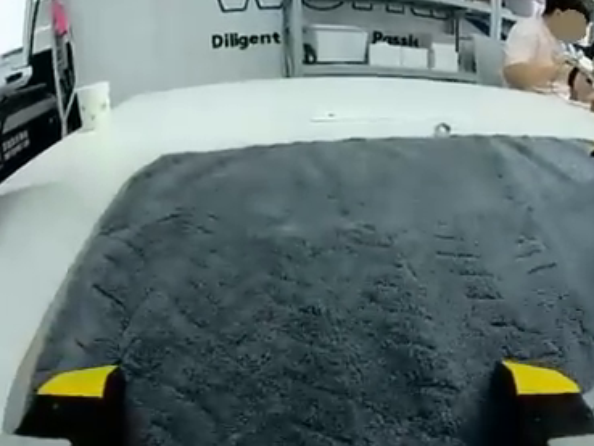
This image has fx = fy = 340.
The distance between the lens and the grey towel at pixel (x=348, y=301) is 15 cm.
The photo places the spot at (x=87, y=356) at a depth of 12 cm.
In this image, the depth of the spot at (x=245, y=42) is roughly 240 cm.
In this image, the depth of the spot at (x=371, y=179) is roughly 26 cm.
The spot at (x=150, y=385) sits 11 cm from the camera.
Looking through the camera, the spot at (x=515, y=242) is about 18 cm away.
